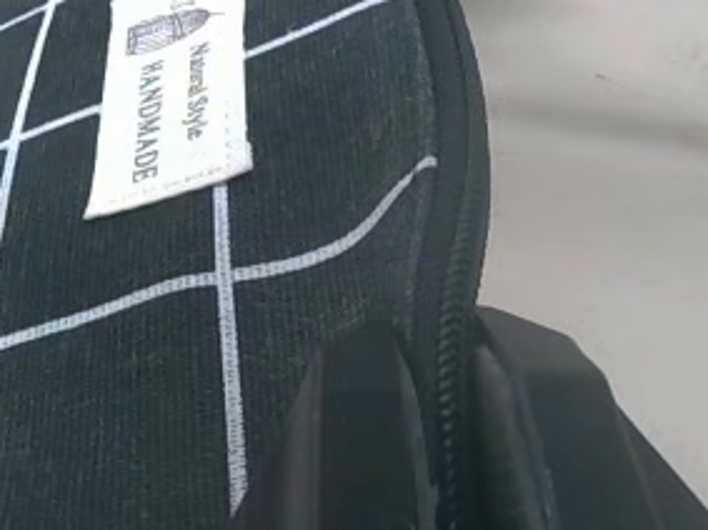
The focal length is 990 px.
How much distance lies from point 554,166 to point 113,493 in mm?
104

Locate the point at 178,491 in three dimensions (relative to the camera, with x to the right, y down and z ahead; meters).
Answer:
(-0.019, 0.025, 0.109)

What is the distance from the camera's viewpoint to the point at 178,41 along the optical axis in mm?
161

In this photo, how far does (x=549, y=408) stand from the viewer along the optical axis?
72mm

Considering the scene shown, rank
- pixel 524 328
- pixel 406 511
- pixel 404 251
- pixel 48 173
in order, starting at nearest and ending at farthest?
pixel 406 511 < pixel 524 328 < pixel 404 251 < pixel 48 173

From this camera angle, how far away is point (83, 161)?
15.0 centimetres

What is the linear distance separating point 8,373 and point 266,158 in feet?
0.145

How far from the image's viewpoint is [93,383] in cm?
12.2

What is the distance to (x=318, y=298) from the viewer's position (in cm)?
11.6

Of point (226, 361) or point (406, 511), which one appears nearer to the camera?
point (406, 511)

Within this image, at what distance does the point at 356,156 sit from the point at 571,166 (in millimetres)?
66

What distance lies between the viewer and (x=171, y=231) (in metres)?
0.132

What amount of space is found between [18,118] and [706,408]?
0.388 feet

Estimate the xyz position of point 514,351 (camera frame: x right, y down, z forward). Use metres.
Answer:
(0.013, 0.007, 0.080)

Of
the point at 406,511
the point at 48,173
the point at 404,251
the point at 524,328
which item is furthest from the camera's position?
the point at 48,173

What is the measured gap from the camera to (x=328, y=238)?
0.395 ft

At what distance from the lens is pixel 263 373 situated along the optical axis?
11.4 centimetres

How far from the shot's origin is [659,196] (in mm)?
172

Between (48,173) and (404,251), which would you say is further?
(48,173)

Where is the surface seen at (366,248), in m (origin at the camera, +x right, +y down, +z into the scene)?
(0.001, -0.002, 0.116)

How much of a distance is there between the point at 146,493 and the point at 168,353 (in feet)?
0.060

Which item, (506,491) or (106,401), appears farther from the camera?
(106,401)

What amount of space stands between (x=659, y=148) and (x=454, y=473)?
0.381 feet
